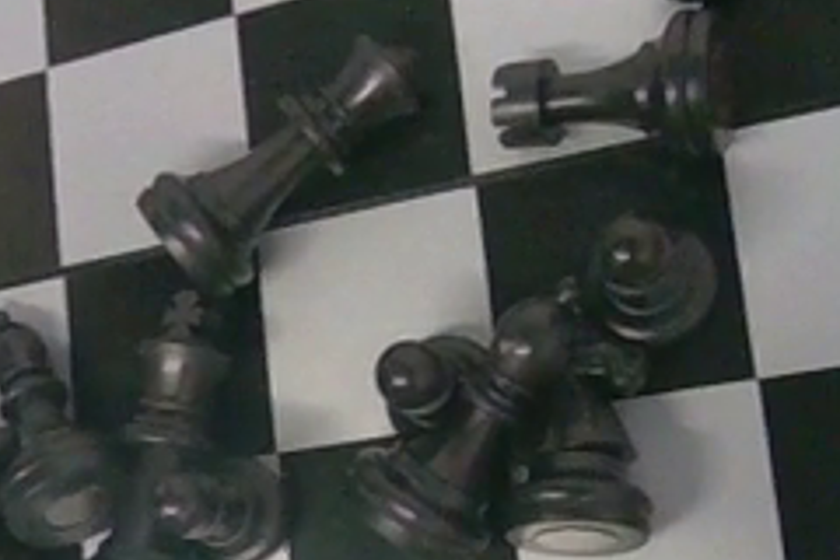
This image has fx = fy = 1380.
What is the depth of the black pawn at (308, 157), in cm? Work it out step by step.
Physical span ≈ 3.8 cm
Edge pixels: (171, 251), (414, 85)
Apparent span = √((414 - 171)² + (251 - 85)²) = 294 px
Depth = focal length · physical span / apparent span = 1380 · 3.8 / 294 = 17.8 cm
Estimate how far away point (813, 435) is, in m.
0.164
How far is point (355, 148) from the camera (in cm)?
18.9
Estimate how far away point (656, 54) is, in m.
0.161
